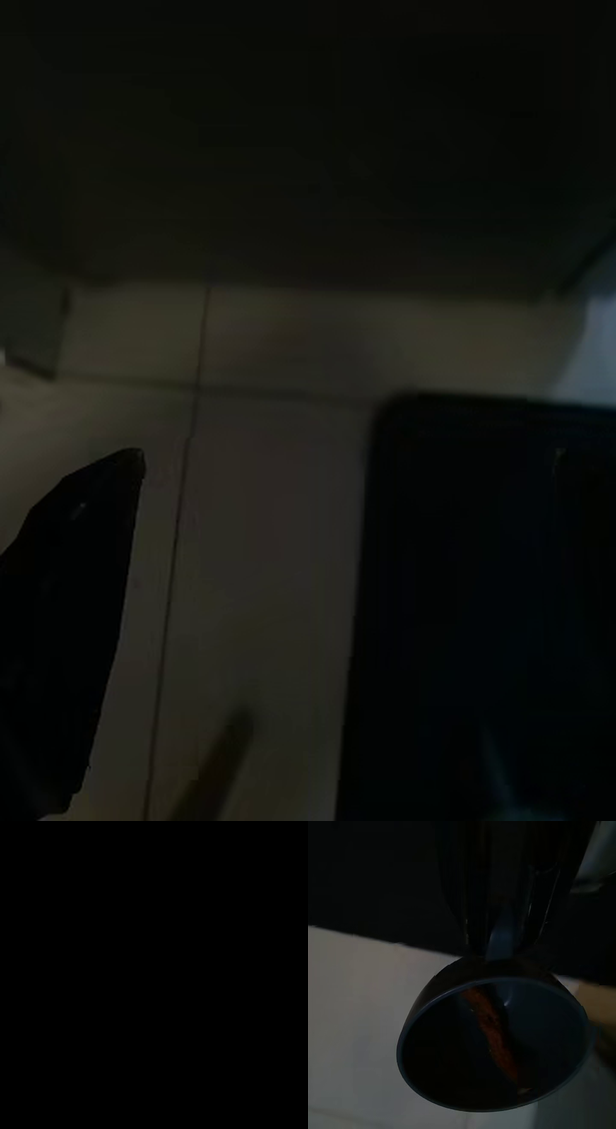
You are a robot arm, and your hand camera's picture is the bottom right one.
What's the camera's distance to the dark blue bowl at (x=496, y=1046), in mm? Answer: 176 mm.
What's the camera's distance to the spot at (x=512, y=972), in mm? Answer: 95 mm.
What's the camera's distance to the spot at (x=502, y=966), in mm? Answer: 97 mm.
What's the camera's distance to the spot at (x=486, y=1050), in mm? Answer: 186 mm.
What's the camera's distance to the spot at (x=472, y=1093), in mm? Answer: 160 mm.
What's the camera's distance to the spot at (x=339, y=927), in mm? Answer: 698 mm.
